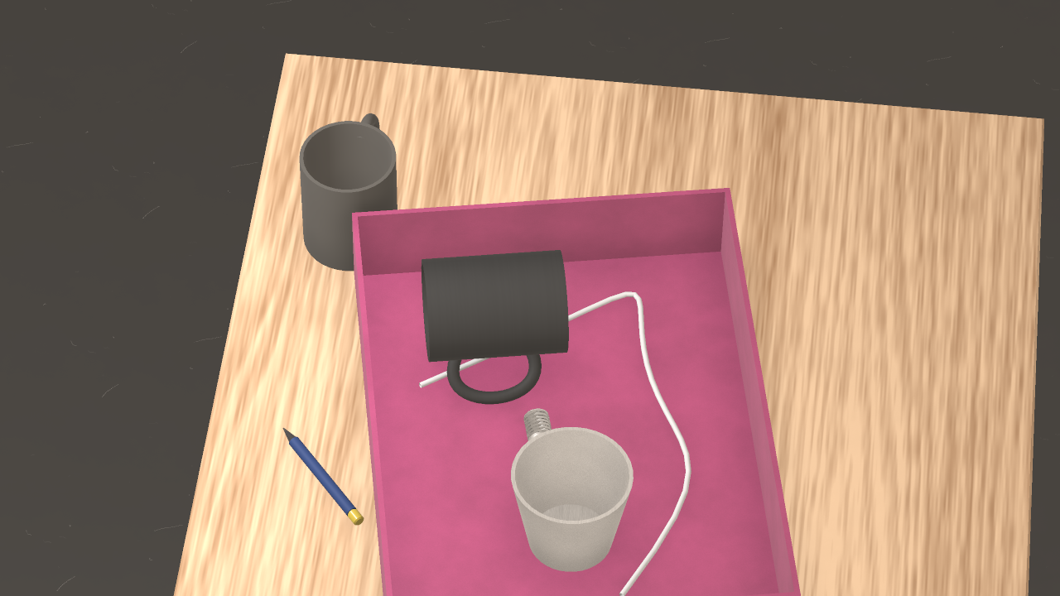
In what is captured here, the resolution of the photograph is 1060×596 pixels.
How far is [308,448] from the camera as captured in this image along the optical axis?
3042mm

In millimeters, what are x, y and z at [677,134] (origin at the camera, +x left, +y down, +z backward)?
(-122, -135, -3258)

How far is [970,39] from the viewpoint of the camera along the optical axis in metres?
4.166

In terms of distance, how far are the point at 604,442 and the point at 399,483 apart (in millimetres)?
172

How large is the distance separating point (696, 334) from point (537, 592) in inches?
11.12

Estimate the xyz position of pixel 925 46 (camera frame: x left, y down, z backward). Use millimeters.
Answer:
(-418, -265, -4158)

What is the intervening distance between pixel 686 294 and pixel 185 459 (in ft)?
2.659

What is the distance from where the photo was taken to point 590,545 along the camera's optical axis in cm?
293.3

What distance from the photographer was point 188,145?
4.057 meters

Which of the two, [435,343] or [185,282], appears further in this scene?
[185,282]

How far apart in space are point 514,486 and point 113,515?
0.918 metres

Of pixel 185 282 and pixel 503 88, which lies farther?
pixel 185 282

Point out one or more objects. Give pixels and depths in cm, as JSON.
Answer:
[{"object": "pen", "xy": [324, 478], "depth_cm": 301.2}, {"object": "cup", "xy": [571, 495], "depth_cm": 299.5}]

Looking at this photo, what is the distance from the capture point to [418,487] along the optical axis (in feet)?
9.889

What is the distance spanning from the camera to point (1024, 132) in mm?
3264

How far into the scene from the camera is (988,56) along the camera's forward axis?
4150 millimetres

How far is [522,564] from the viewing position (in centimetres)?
296.8

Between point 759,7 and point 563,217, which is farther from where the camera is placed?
point 759,7
